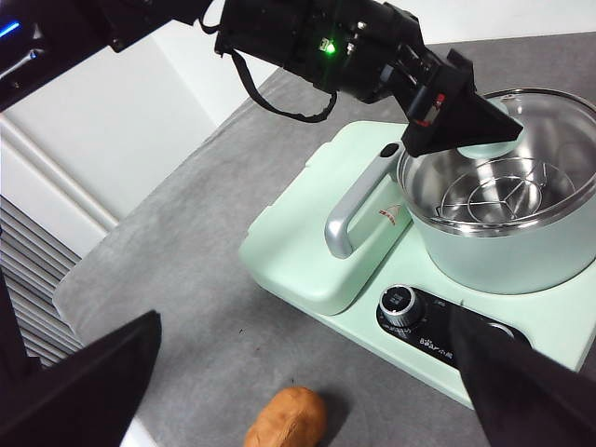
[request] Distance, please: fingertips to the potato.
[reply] 29.1cm
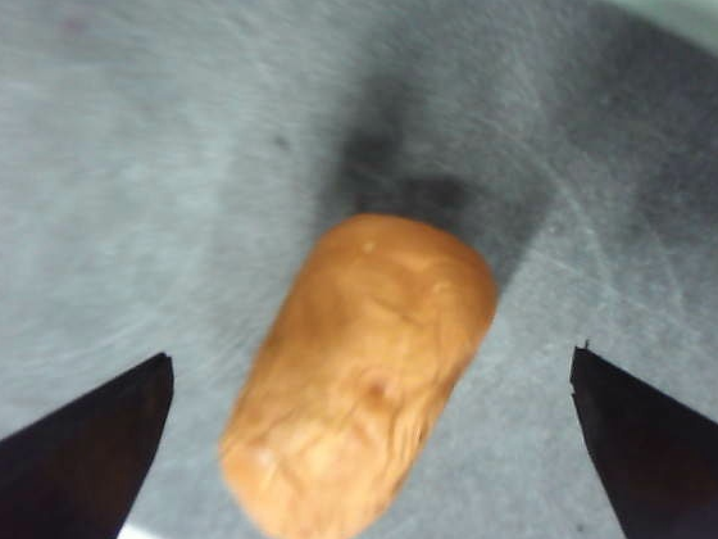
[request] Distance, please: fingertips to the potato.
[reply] 0.4cm
